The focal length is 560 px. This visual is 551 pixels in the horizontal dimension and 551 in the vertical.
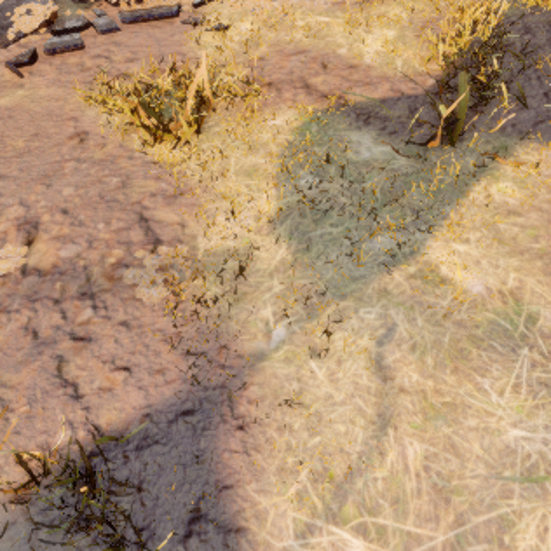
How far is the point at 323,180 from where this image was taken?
19.4 feet

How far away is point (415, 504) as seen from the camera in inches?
156

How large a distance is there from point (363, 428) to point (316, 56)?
207 inches

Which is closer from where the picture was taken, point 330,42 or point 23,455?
point 23,455

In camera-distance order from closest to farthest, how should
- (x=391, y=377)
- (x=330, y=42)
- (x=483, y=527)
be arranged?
(x=483, y=527) < (x=391, y=377) < (x=330, y=42)

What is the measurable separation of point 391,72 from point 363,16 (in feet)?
5.60

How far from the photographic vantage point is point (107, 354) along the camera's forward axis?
4687 mm

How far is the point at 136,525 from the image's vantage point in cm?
394

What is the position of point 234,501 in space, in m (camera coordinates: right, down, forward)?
(-0.29, 1.48, 4.01)

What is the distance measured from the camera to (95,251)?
5.44 metres

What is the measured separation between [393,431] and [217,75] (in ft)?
18.1

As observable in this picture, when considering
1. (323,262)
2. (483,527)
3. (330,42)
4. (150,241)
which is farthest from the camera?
(330,42)

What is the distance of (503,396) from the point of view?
14.2 feet

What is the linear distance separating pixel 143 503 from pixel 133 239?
2.50 m

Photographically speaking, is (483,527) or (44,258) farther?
(44,258)

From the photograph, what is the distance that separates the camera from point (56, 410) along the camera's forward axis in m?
4.37

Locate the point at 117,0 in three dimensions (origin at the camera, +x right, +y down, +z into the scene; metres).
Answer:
(-2.91, -5.05, 9.50)

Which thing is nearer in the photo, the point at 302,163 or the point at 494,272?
the point at 494,272

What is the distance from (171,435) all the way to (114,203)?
9.05 ft

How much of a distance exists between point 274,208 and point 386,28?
156 inches

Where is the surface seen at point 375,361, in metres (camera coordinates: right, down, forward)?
(0.76, 0.63, 4.51)

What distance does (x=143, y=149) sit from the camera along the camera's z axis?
6.83m

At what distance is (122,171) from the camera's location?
6366mm
